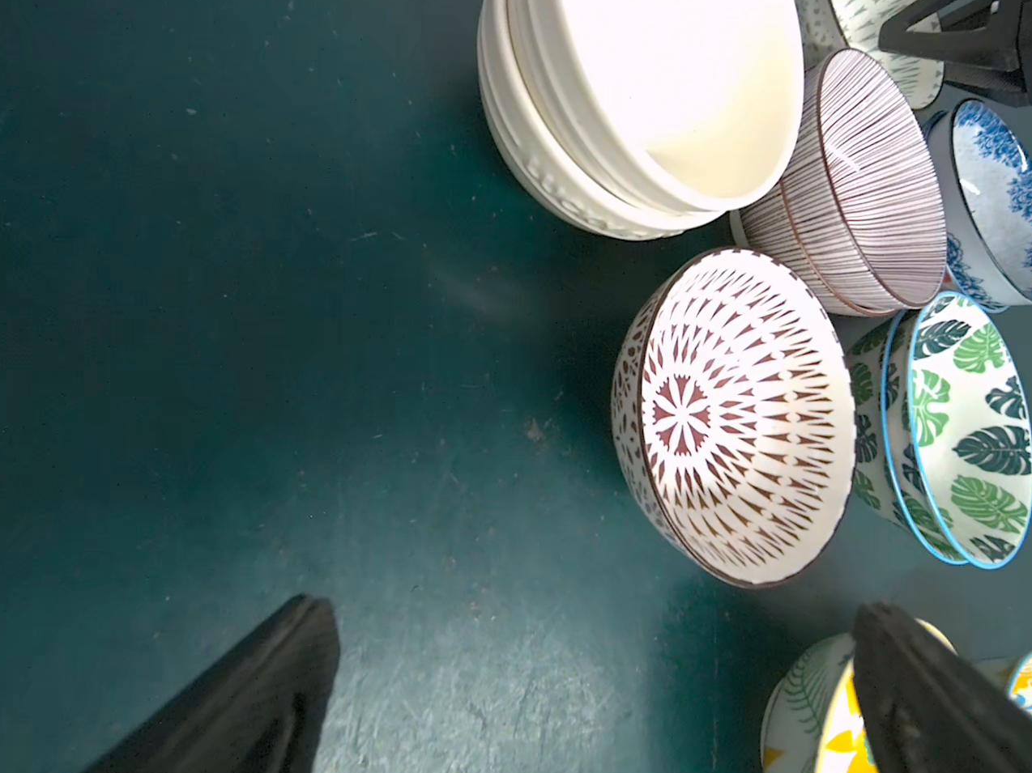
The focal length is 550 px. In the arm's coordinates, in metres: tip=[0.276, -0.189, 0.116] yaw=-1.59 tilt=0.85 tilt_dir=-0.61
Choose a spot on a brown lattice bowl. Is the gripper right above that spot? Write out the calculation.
Brown lattice bowl: pixel (735, 414)
Where the gripper would land: (428, 547)
Error right in the picture ≈ 0.124 m
Error up in the picture ≈ 0.043 m
Picture right, in the arm's axes = (cos(yaw), sin(yaw)) = (cos(-1.59), sin(-1.59)) = (-0.019, -1.000)
Picture up, in the arm's axes = (-sin(yaw), cos(yaw)) = (1.000, -0.019)
Move = error right * picture right + error up * picture up = 0.124 * (-0.019, -1.000) + 0.043 * (1.000, -0.019) = (0.041, -0.125) m
New position = tip + move = (0.276, -0.189) + (0.041, -0.125) = (0.317, -0.314) m
Distance to move = sqrt(0.041^2 + (-0.125)^2) = 0.132 m
Lined up (within 0.02 m)? 0.132 >= 0.02, so no
